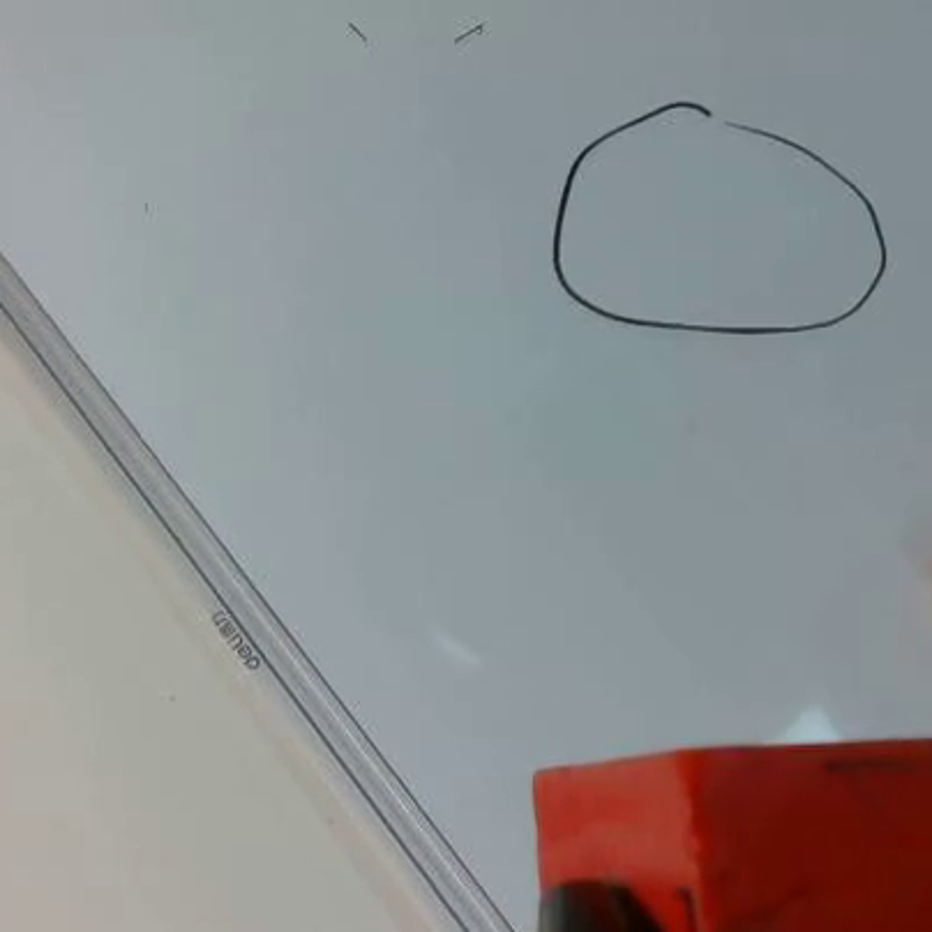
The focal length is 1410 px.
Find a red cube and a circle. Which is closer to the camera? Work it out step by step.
Red cube: pixel (880, 900), depth ≈ 10.7 cm
Circle: pixel (718, 220), depth ≈ 47.4 cm
Comparison: 10.7 < 47.4
Closer: red cube
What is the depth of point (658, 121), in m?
0.491
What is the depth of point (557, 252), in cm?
47.1
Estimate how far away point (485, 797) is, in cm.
40.1
